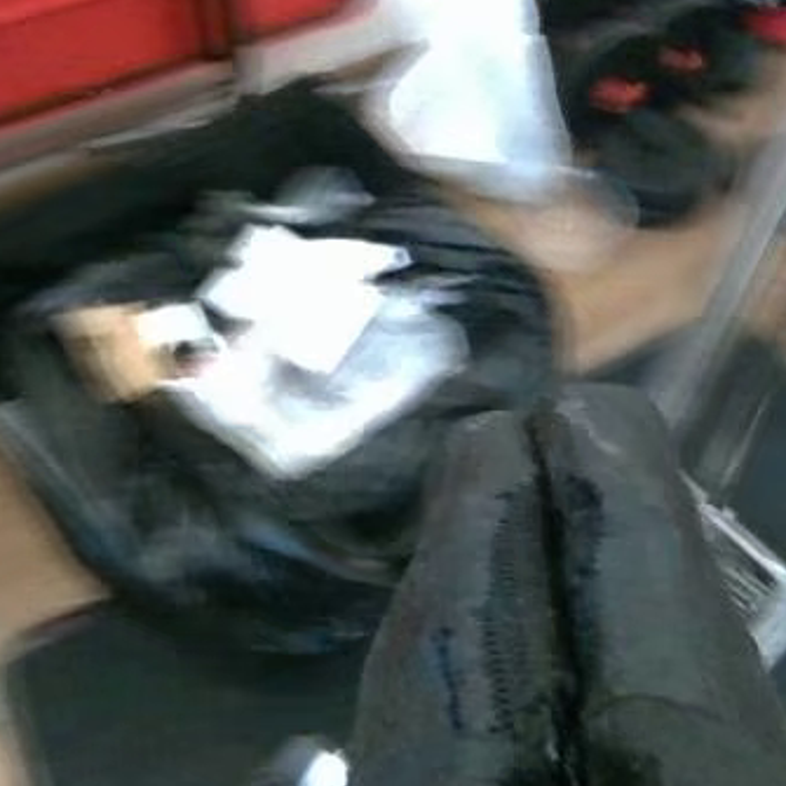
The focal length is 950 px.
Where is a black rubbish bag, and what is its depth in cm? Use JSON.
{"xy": [245, 559], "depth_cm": 75.6}
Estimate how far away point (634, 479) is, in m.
0.077
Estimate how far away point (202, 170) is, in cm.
94.6
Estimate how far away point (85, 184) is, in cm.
87.0
